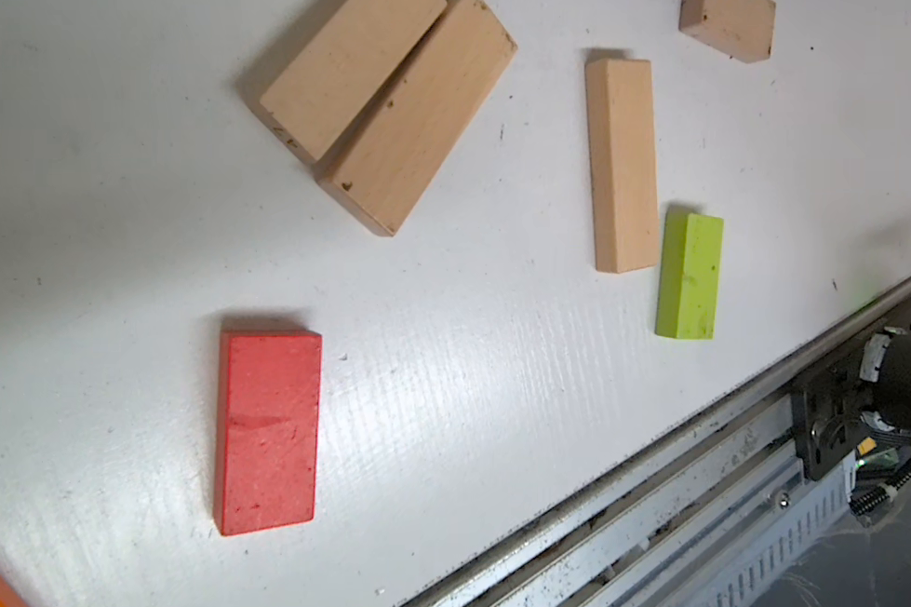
The actual length of the red block near 269,364 is close to 2.3 in.
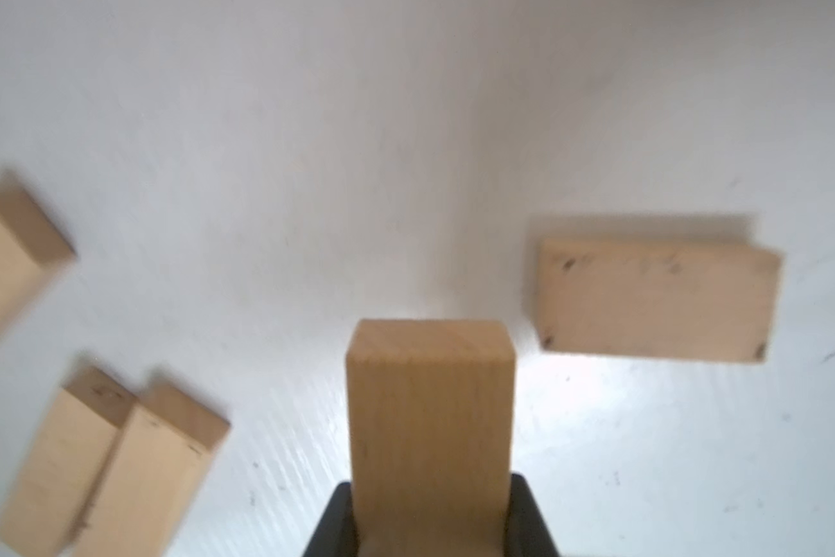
The actual length of the block near 639,299 is close to 2.4 in.
